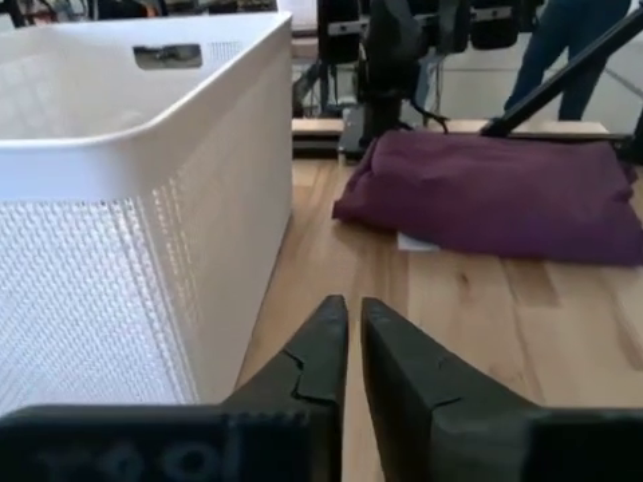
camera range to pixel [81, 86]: 49.6 cm
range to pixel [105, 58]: 47.9 cm
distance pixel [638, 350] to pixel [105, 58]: 58.8 cm
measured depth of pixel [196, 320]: 23.7 cm
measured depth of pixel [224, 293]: 28.8 cm
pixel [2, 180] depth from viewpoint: 16.9 cm
